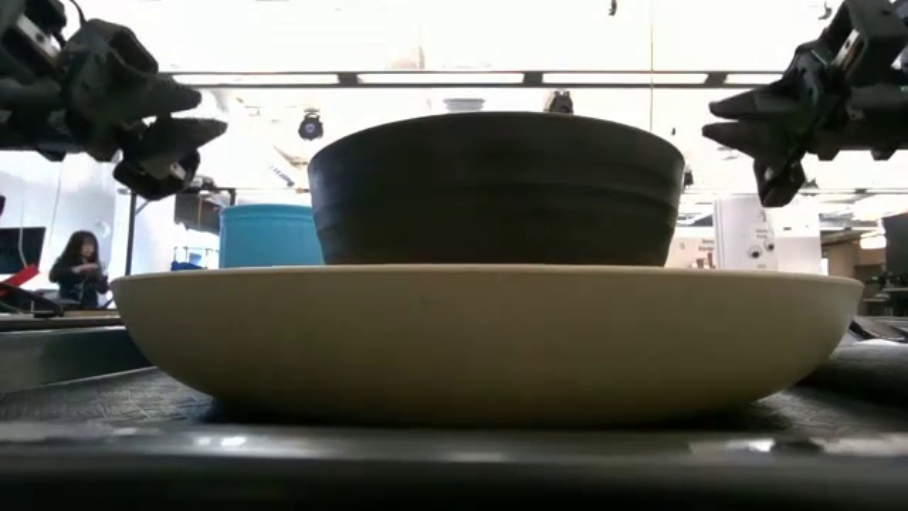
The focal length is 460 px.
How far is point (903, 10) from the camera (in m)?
0.40
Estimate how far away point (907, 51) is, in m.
0.39
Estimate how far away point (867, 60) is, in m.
0.32
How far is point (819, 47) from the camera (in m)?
0.41
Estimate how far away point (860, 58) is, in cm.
31.9
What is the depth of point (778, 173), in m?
0.42
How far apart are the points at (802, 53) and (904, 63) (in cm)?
7.4
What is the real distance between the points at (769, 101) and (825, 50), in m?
0.08
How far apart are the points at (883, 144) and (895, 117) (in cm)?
2.4
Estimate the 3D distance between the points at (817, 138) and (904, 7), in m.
0.13
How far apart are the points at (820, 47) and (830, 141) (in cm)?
8.9
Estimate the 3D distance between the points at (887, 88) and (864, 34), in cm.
8.2
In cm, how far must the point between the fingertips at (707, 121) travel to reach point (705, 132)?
1.1
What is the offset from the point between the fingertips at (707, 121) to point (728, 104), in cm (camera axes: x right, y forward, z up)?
0.9, -1.8, 1.0
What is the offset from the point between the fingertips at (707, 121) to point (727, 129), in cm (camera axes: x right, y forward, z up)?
2.1, 0.5, -0.6
